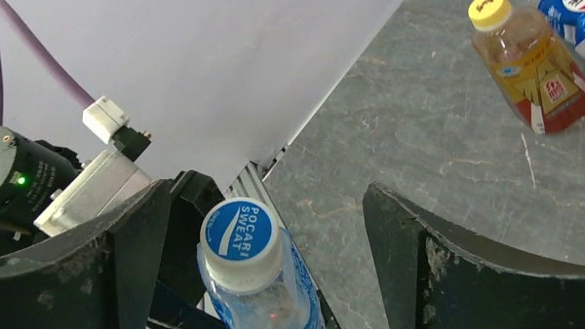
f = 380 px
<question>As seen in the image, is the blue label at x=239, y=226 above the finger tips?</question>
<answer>no</answer>
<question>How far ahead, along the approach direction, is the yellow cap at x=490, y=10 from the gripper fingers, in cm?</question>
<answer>20.7 cm</answer>
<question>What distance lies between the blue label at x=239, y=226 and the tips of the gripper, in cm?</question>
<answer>1.8 cm</answer>
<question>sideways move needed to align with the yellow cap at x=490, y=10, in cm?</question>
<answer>19.0 cm right</answer>
